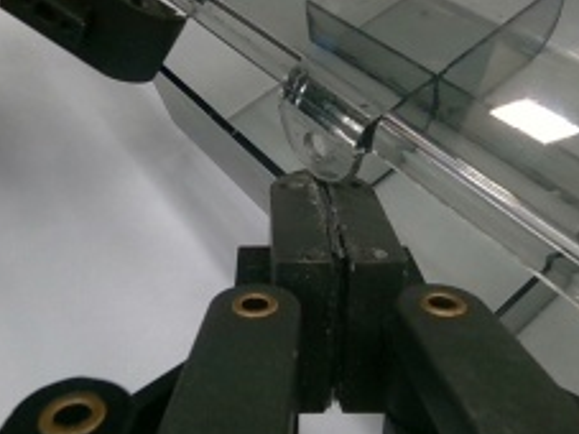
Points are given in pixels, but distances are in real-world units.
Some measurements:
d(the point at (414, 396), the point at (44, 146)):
18.7 centimeters
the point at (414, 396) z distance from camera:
7.0 centimeters
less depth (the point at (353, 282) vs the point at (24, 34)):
the point at (353, 282)
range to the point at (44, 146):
21.2 centimeters
